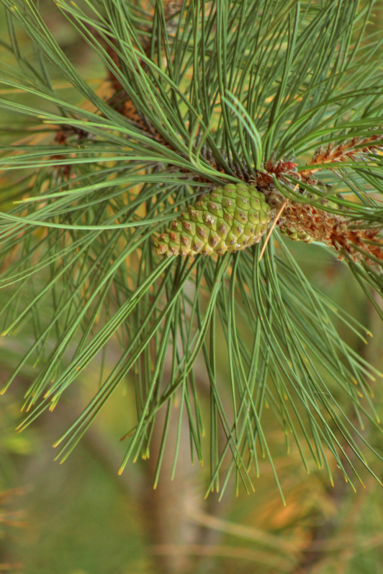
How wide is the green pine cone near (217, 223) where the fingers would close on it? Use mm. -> roughly 29 mm
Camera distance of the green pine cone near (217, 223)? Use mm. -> roughly 349 mm
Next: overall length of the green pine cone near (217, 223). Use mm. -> roughly 57 mm
